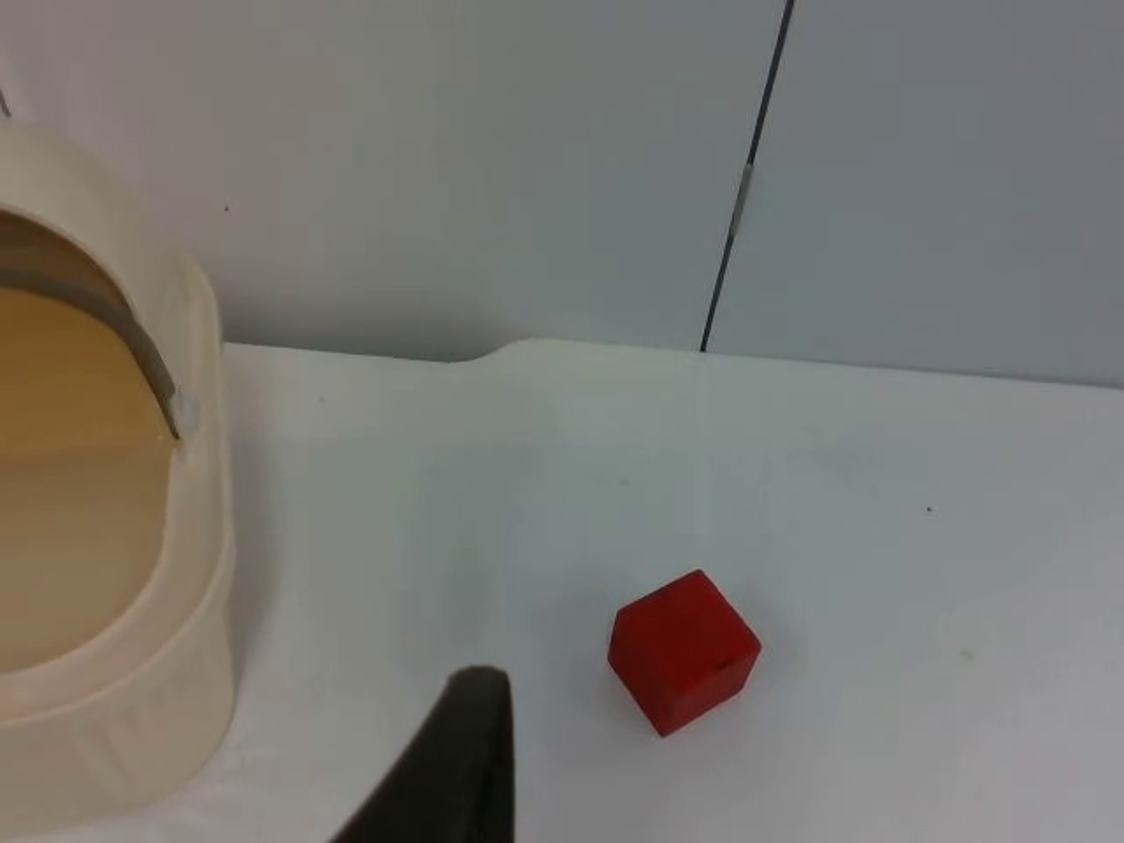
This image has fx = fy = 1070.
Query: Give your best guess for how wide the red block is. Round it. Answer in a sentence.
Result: The span of the red block from edge to edge is 7 cm.
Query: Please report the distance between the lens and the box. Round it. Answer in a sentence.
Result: The distance from the camera to the box is 55 cm.
